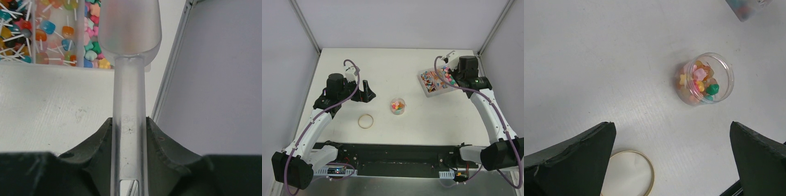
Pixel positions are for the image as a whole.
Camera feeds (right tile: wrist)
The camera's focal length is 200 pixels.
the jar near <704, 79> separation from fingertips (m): 0.20
